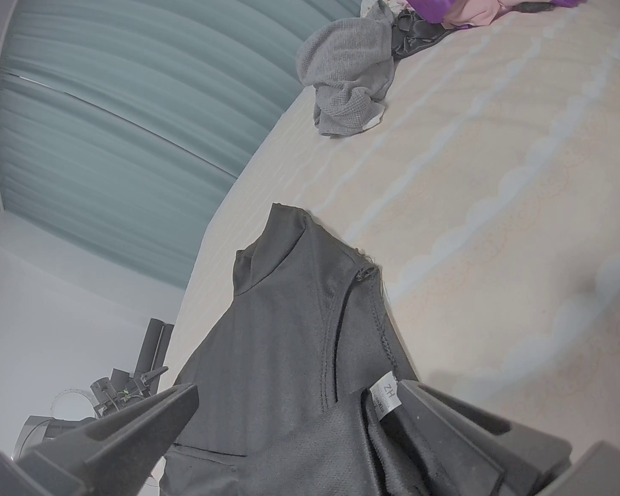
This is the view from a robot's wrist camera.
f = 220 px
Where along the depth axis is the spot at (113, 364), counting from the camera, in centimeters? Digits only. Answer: 145.3
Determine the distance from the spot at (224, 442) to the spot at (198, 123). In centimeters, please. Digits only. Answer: 164.1
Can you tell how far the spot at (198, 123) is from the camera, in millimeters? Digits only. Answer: 1263
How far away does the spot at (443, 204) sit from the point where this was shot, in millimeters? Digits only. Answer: 141
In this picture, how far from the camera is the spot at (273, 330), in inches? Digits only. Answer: 8.7
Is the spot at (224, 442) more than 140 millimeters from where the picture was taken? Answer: Yes
